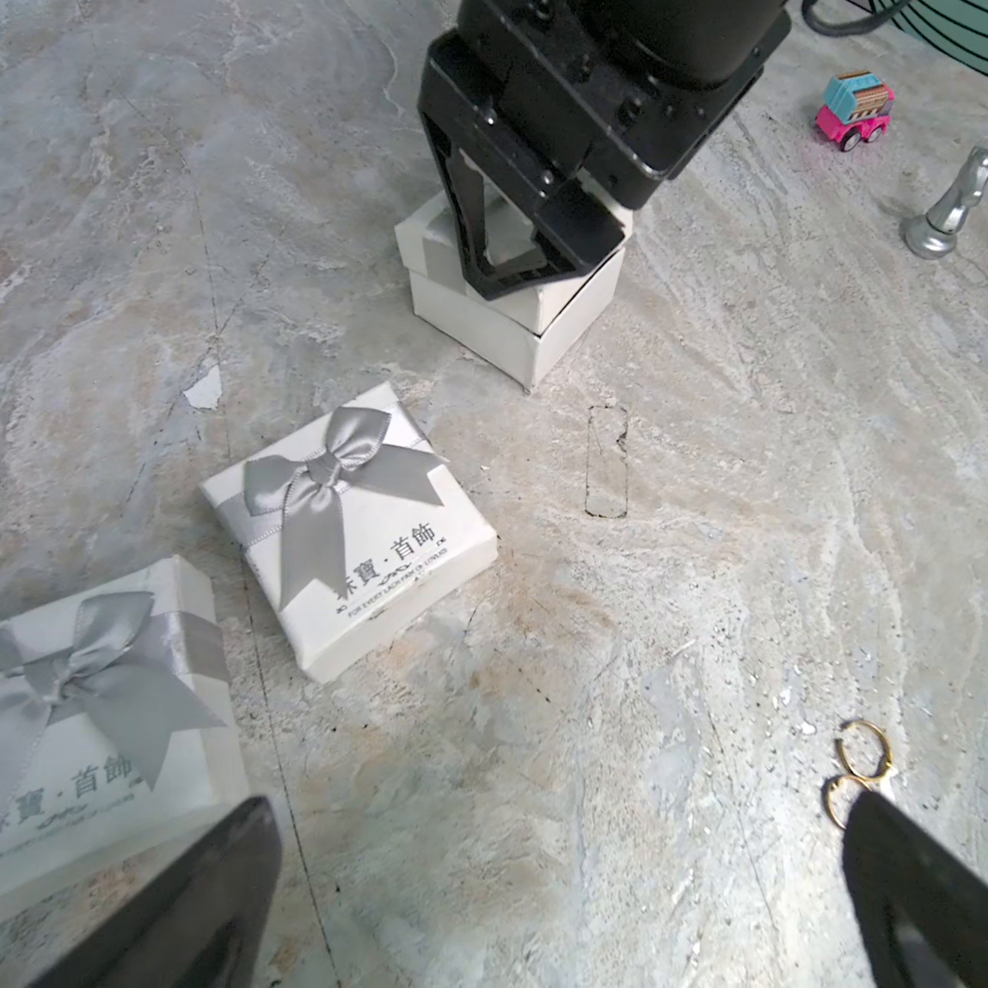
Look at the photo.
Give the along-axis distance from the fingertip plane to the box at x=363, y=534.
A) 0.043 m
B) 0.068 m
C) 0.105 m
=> C
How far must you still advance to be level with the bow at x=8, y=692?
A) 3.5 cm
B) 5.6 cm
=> B
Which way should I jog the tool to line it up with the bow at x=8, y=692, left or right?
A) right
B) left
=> B
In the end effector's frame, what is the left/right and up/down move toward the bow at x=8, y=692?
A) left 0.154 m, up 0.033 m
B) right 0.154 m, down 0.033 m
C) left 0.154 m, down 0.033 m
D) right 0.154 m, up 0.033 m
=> C
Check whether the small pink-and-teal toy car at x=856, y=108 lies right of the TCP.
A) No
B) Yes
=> B
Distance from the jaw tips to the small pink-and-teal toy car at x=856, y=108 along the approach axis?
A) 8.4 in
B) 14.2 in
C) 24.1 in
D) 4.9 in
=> B
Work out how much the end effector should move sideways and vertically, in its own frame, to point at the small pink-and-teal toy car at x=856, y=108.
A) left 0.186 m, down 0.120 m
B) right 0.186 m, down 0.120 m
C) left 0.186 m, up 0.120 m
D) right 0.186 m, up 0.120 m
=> D
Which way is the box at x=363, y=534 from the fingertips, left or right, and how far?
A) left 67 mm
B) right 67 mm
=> A
